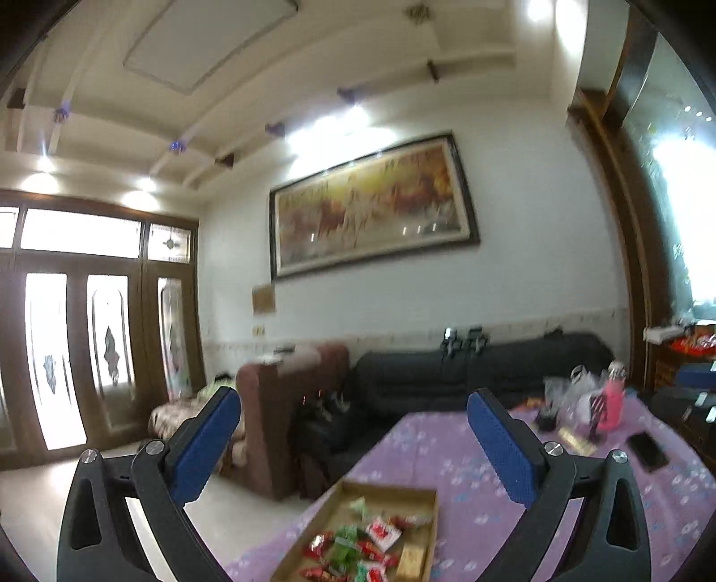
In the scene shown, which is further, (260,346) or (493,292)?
(260,346)

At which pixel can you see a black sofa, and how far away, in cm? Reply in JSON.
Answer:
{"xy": [470, 376], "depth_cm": 152.9}

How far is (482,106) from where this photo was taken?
5.421 feet

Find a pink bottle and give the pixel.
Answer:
(611,405)

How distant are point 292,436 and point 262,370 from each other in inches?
17.22

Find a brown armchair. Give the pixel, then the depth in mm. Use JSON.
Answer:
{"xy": [287, 417], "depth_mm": 1446}

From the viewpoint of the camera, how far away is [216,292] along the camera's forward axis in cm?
300.2

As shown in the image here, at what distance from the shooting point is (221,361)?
2.927m

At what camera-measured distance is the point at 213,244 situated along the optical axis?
3081 millimetres

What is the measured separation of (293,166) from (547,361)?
9.171 ft

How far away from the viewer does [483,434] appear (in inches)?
3.75

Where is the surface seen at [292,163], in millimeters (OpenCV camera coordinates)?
(-631, -1513, 2534)

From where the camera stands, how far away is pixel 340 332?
2230 millimetres

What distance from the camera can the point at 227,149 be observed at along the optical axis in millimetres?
2179

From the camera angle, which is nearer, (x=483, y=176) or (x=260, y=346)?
(x=483, y=176)

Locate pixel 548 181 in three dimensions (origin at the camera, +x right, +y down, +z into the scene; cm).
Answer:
(142.0, -92.6, 146.5)

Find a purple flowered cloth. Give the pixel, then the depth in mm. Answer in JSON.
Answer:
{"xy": [470, 452], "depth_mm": 596}

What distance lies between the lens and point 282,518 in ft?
3.837

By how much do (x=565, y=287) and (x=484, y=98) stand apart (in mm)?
1698

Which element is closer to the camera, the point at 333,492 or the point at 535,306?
the point at 333,492

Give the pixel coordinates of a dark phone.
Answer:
(647,450)

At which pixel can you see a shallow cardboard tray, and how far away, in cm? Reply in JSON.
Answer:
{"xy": [428, 524], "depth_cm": 36.3}

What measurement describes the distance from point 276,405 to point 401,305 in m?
1.126
